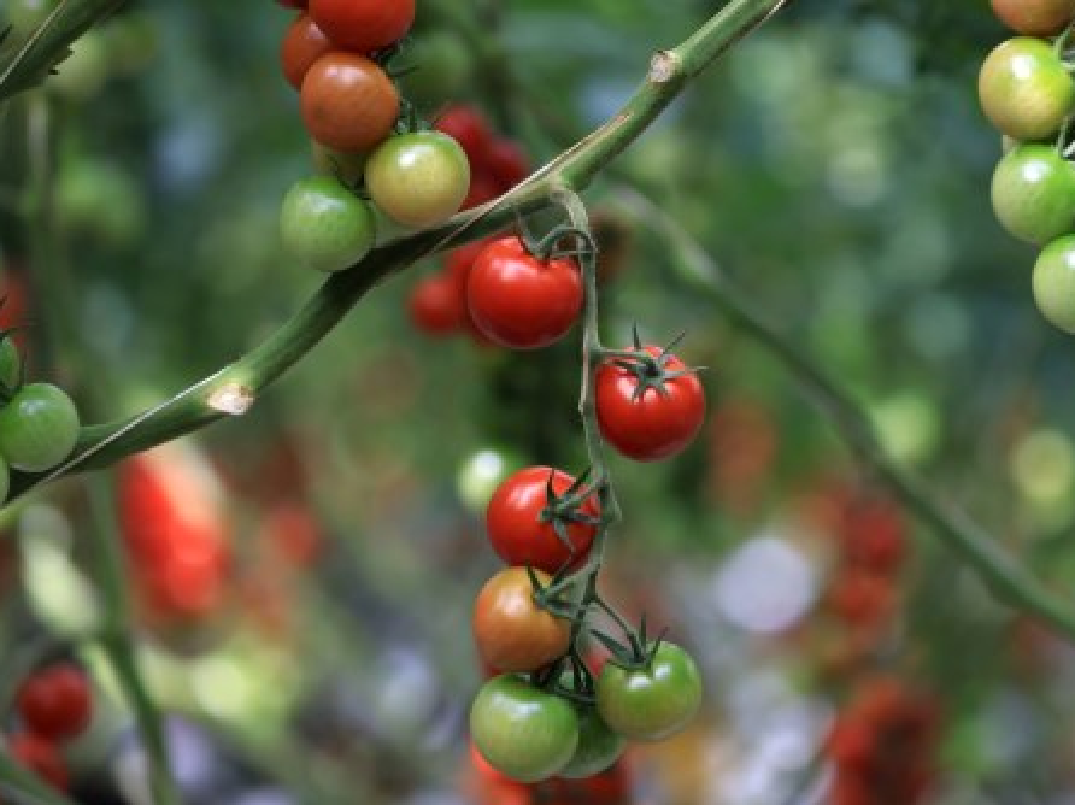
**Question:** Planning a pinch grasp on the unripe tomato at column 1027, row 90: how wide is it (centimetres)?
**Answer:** 3.0 cm

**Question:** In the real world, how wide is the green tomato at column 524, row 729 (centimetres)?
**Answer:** 3.1 cm

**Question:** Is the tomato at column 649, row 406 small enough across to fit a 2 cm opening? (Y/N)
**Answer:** N

